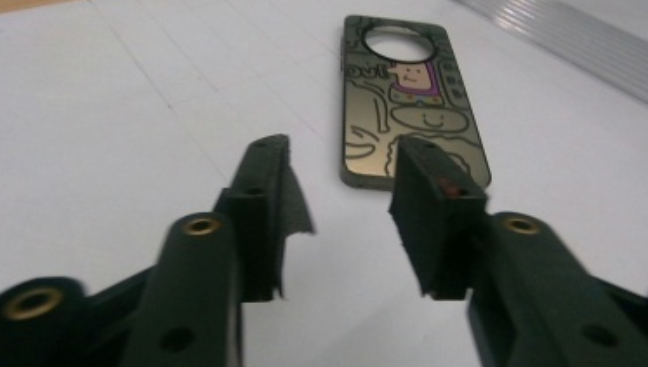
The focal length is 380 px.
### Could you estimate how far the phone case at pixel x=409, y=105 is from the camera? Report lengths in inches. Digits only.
8.9

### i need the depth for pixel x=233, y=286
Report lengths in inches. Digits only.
2.5

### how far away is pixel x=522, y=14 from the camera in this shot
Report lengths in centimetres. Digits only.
33.9

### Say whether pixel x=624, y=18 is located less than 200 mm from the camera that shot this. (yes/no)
No.

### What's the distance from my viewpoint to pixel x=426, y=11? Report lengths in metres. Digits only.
0.327

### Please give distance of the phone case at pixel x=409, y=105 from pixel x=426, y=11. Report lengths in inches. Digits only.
5.9

